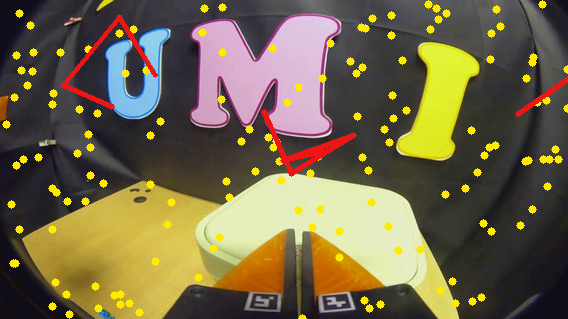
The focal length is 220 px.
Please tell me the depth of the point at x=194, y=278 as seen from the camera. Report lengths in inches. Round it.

about 15 inches

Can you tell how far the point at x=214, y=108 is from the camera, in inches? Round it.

about 19 inches

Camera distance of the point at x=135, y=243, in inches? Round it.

about 17 inches

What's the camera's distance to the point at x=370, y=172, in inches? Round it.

about 18 inches

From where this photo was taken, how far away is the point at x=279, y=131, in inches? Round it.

about 18 inches

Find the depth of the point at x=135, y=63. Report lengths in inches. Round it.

about 17 inches

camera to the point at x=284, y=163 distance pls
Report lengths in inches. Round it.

about 20 inches

